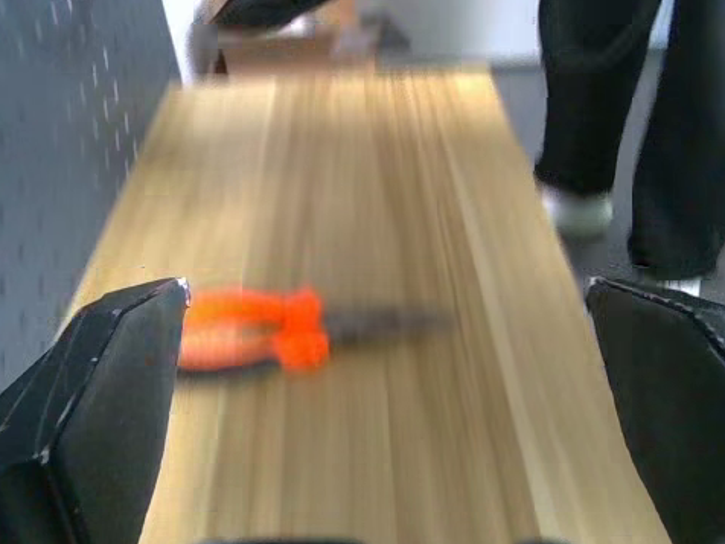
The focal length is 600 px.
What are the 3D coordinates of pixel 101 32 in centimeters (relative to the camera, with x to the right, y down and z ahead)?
(-17.2, -15.8, 38.1)

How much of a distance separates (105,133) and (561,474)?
334mm

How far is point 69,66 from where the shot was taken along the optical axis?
33.5 cm

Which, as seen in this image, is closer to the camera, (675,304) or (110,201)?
(675,304)

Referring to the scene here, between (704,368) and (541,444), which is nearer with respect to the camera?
(704,368)

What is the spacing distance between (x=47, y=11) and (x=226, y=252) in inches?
6.51

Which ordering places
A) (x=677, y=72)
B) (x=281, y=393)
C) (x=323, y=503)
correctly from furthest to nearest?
(x=677, y=72) > (x=281, y=393) > (x=323, y=503)

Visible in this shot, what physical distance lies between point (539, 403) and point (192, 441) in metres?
0.161

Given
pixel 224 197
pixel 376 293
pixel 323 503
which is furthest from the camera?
pixel 224 197

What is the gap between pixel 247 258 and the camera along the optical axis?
1.188ft

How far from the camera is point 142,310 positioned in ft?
0.275

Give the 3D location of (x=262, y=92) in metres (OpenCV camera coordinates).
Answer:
(-0.088, -0.159, 0.521)

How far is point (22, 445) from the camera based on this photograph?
2.36 inches

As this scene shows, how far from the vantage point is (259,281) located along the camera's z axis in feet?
1.140

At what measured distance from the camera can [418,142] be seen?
45.4cm

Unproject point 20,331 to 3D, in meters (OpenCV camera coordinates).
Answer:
(-0.162, 0.028, 0.278)

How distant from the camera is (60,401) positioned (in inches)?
2.53

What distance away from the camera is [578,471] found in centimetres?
26.1

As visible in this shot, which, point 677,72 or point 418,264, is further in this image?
point 677,72

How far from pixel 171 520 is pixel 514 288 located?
209 mm

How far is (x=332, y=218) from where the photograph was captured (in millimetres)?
390

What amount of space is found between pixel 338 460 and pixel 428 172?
0.751ft

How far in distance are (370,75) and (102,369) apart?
1.660 ft
